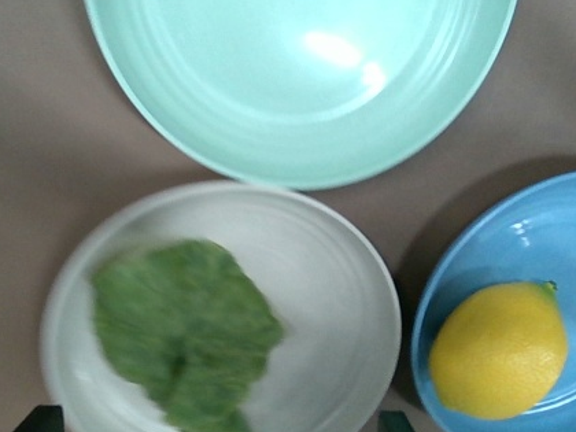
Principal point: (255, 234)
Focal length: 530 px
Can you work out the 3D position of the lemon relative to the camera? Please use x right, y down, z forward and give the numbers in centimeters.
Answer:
13.4, 6.4, 29.1
